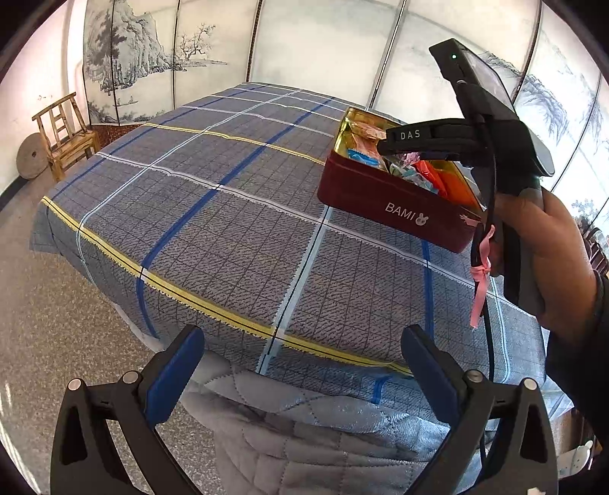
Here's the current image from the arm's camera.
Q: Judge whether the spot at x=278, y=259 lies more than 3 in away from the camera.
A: yes
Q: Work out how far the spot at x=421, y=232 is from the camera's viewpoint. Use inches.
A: around 8.4 in
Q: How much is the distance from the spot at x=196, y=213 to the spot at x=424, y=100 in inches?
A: around 34.1 in
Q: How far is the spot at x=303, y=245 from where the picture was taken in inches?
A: around 7.1 in
